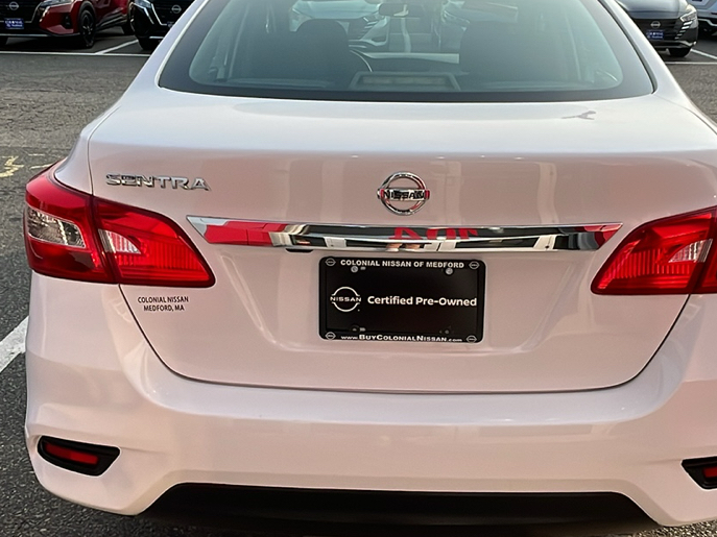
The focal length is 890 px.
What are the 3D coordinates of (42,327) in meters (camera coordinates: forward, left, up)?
(1.97, 0.69, -0.13)

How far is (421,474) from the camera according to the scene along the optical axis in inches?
72.5

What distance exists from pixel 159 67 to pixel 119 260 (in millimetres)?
808

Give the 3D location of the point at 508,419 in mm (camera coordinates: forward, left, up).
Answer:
(1813, -309, -310)

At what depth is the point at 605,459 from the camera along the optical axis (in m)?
1.84

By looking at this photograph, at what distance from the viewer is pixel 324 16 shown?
2.77 meters

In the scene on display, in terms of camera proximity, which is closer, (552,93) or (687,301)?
(687,301)

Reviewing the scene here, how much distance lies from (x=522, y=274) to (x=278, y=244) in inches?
19.6

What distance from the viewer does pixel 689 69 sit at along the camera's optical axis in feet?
44.1

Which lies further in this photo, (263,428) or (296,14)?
(296,14)

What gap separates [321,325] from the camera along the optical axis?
184 cm

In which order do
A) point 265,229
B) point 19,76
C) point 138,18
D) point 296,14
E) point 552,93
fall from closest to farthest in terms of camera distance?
point 265,229 → point 552,93 → point 296,14 → point 19,76 → point 138,18

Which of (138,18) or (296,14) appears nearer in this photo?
(296,14)

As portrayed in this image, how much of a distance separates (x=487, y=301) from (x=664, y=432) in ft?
1.53

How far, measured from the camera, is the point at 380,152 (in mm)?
1757

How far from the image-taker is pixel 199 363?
189 cm

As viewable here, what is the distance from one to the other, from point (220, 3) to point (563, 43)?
109cm

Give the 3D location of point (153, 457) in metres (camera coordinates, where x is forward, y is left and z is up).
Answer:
(1.91, 0.43, -0.40)

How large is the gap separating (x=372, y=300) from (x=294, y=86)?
73 cm

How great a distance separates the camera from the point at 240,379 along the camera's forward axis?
6.19ft

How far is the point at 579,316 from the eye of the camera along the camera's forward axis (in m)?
1.82

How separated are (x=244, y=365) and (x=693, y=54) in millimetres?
15754

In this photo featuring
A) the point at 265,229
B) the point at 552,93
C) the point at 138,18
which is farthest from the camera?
the point at 138,18
